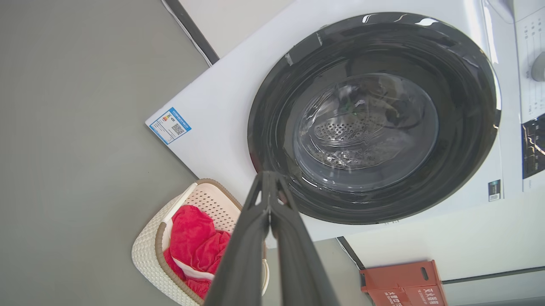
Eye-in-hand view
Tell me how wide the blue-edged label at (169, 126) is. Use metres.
0.072 metres.

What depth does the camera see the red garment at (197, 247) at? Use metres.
0.509 metres.

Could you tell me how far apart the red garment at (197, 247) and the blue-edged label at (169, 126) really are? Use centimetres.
32.2 centimetres.

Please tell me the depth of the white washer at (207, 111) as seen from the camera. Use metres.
0.512 metres.

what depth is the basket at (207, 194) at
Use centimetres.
55.6 centimetres.

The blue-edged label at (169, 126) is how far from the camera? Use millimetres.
565 millimetres.

